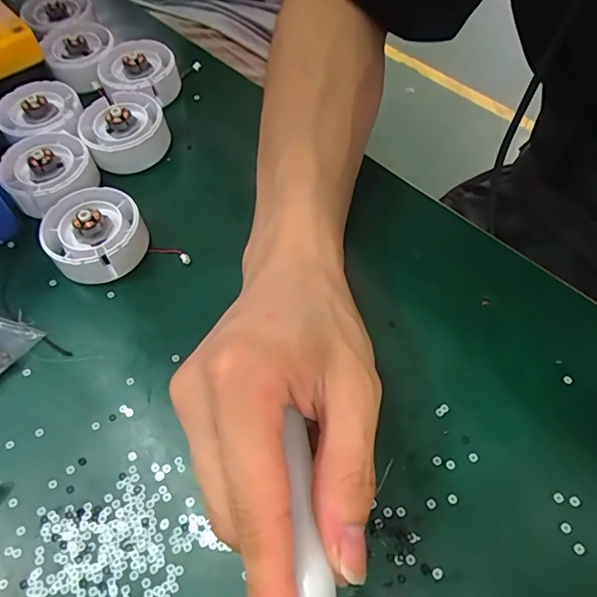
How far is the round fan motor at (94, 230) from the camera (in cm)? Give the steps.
Edges: (39, 235), (149, 235)
True size ≈ 6.3 cm
Size in the image = 149 - 39 = 110 px
Focal length ≈ 490 px
Distance = focal length * true size / size in the image = 490 * 6.3 / 110 = 28.1 cm
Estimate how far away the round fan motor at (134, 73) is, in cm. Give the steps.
Edges: (97, 75), (180, 75)
True size ≈ 6.0 cm
Size in the image = 180 - 97 = 83 px
Distance = focal length * true size / size in the image = 490 * 6.0 / 83 = 35.4 cm
